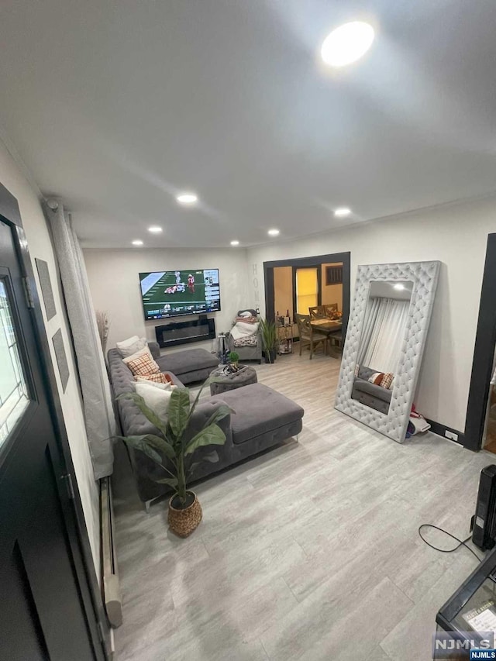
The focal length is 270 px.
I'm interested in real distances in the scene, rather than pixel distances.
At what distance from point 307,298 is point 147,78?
20.0 feet

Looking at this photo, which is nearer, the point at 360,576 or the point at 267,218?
the point at 360,576

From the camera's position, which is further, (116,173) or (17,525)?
(116,173)

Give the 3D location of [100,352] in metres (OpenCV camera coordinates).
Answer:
(-1.43, 0.21, 2.57)

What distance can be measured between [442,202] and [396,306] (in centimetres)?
113

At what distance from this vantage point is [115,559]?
1.70 metres

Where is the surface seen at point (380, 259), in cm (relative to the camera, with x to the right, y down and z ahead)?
(164, -88, 330)

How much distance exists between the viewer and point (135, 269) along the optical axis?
16.1 feet

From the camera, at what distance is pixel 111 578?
150cm

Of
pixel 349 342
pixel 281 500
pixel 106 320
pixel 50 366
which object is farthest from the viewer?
pixel 106 320

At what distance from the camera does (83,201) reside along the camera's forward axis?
1.93m

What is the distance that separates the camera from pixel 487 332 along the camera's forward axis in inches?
95.6

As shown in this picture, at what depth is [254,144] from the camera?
1224mm

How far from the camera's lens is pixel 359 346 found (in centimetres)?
341

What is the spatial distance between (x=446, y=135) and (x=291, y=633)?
8.37 feet

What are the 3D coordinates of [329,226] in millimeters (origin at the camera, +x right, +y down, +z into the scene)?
(1097, -1394, 3564)

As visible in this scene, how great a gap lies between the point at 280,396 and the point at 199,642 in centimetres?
196

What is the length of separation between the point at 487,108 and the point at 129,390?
297 cm

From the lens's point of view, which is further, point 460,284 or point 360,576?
point 460,284

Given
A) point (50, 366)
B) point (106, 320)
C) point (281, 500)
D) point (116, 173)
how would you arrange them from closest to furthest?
1. point (50, 366)
2. point (116, 173)
3. point (281, 500)
4. point (106, 320)

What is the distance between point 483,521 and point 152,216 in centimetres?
340

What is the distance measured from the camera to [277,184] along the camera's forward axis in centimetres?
179

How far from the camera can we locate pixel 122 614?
1.45 metres
